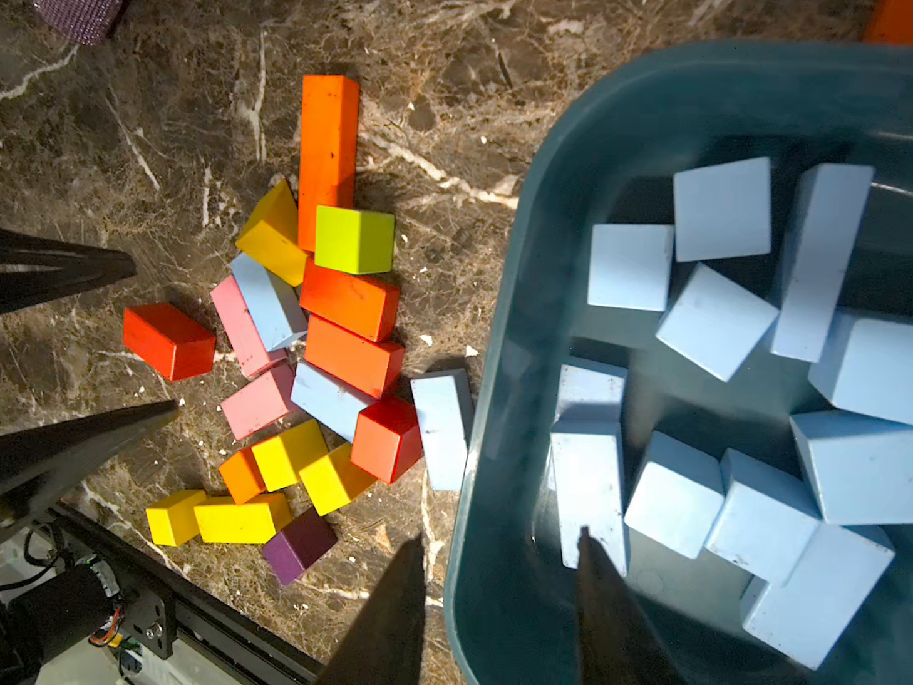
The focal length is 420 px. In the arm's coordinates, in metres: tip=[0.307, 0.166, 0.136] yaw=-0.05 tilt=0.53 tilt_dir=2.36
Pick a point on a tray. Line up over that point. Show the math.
Tray: pixel (743, 61)
Where the gripper would land: (586, 416)
Gap right in the image ≈ 0.047 m
Gap up in the image ≈ 0.112 m
Image right, in the arm's axes = (cos(yaw), sin(yaw)) = (cos(-0.05), sin(-0.05)) = (0.999, -0.050)
Image up, in the arm's axes = (-sin(yaw), cos(yaw)) = (0.050, 0.999)
Move = gap right × image right + gap up × image up = 0.047 × (0.999, -0.050) + 0.112 × (0.050, 0.999) = (0.053, 0.110) m
Goal = tip + move = (0.307, 0.166) + (0.053, 0.110) = (0.360, 0.276) m
Distance to move = √(0.053² + 0.110²) = 0.122 m
Already lined up (within 0.02 m)? 0.122 ≥ 0.02, so no
